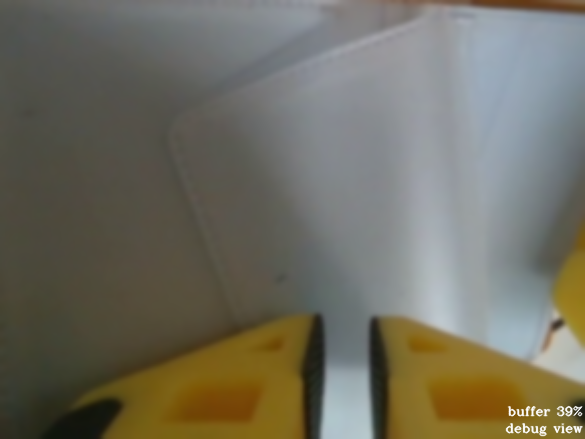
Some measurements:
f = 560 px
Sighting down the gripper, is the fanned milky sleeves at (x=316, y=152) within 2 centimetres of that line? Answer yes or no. No.
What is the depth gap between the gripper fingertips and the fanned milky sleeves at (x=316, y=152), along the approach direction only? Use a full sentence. To be level with the fanned milky sleeves at (x=316, y=152), the gripper must still advance 0.6 centimetres.
